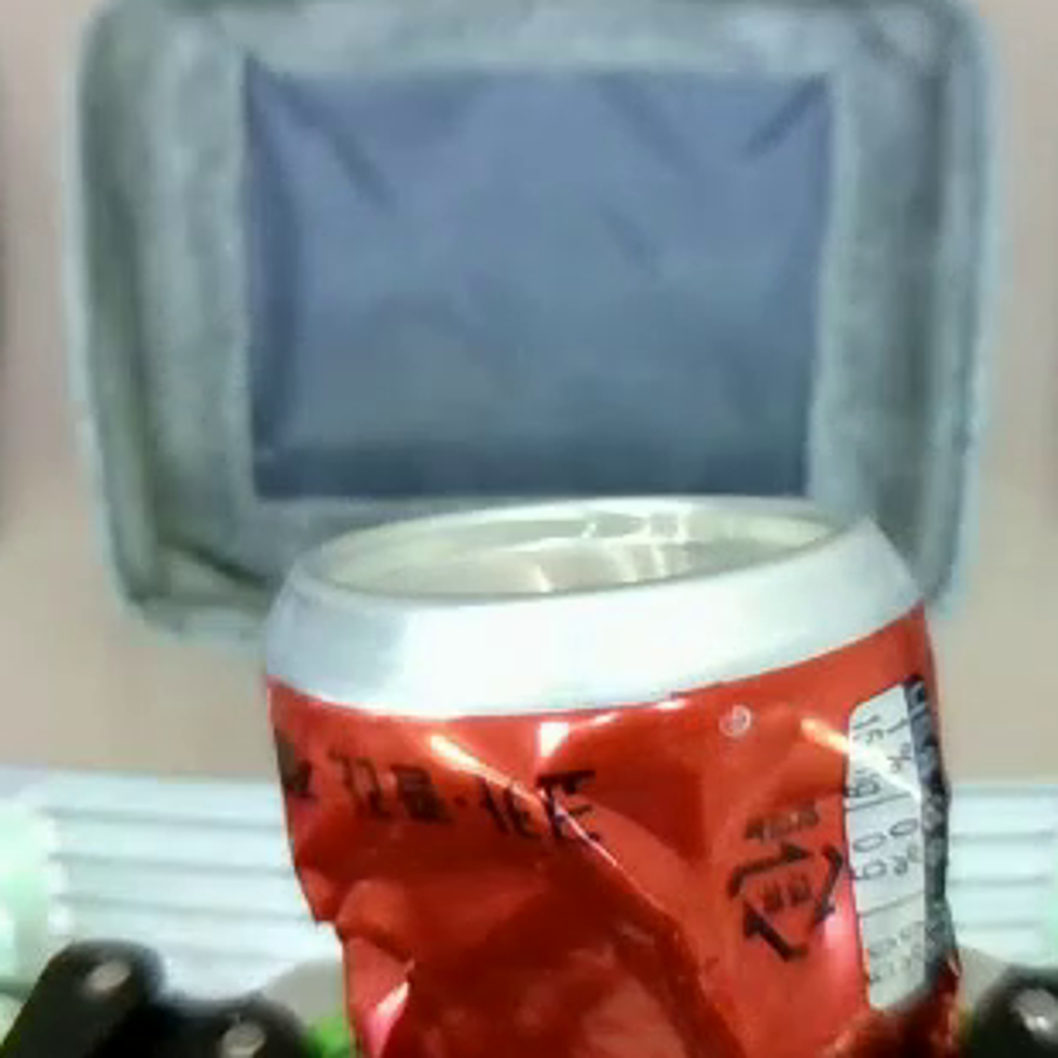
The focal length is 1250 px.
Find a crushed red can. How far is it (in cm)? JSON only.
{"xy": [607, 748], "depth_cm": 8.0}
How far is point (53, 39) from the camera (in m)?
0.41
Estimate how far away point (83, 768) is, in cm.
49.7
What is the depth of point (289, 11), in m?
0.39
